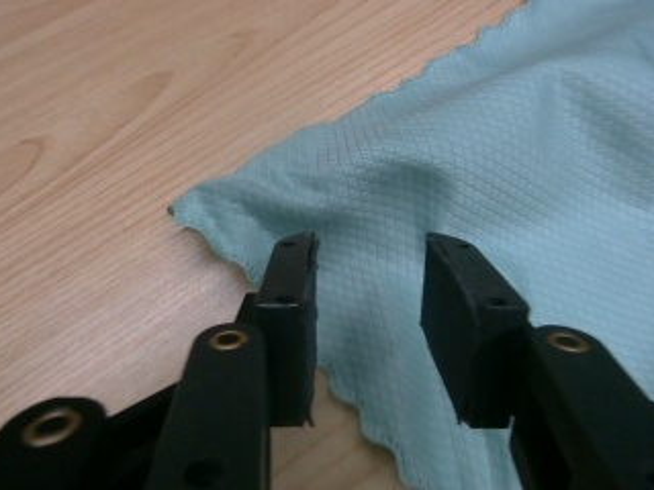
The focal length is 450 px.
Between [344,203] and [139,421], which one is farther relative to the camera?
[344,203]

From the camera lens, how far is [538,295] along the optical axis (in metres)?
0.12

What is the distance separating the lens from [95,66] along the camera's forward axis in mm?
167

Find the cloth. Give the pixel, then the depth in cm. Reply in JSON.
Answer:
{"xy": [558, 174], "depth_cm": 14.3}

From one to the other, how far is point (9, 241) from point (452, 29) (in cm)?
17.6

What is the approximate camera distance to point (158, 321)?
131 millimetres

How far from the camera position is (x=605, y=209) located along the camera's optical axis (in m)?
0.14

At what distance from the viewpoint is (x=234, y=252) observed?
0.13 meters

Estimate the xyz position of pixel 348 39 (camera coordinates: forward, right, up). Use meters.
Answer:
(0.173, 0.008, 0.080)

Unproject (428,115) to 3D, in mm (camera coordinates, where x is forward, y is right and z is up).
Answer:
(132, 30, 39)

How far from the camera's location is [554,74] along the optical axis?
14.9 cm

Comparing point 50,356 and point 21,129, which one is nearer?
point 50,356

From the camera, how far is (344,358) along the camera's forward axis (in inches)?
4.35

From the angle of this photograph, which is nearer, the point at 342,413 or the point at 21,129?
the point at 342,413

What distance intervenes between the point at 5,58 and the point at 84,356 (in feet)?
0.40

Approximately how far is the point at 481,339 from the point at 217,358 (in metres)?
0.04

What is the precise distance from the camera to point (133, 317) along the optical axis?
132 mm

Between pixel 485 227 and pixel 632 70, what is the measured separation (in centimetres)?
8.0
